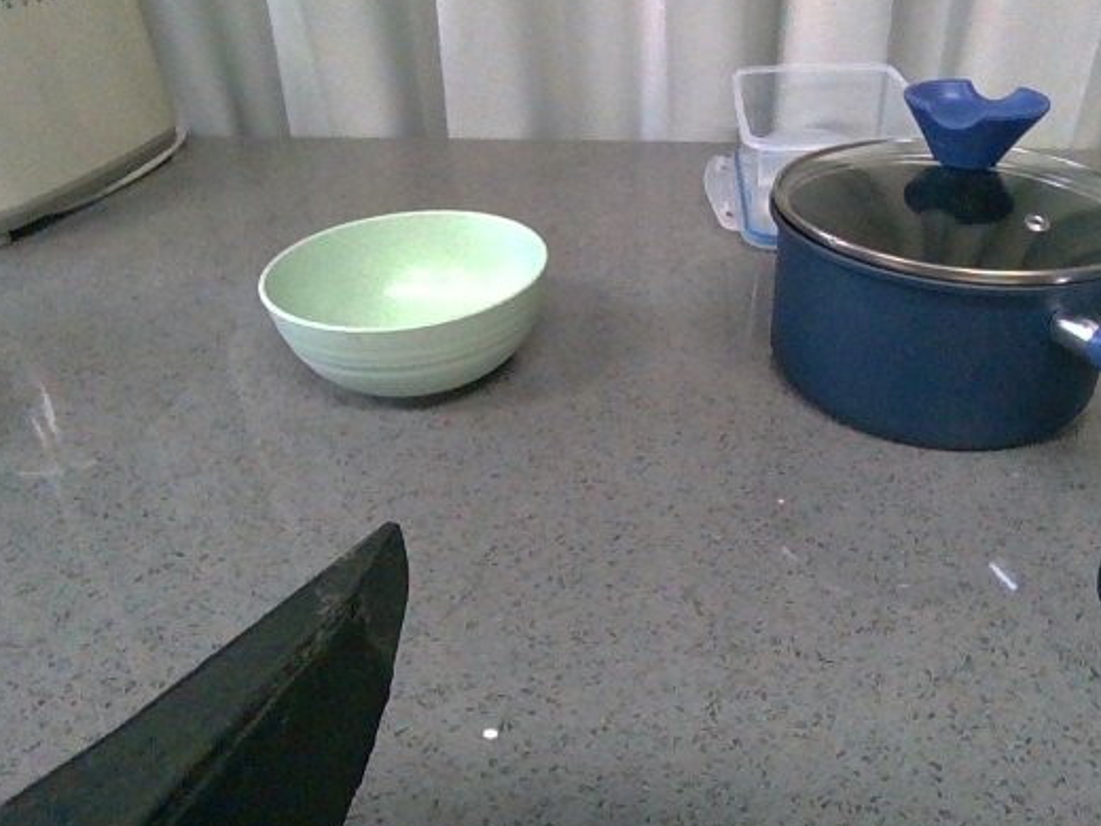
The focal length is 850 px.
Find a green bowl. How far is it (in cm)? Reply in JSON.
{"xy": [396, 303], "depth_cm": 45.8}
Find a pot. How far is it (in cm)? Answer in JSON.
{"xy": [951, 314], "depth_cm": 33.0}
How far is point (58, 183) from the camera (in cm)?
59.7
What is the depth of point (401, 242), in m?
0.458
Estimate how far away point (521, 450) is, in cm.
37.1
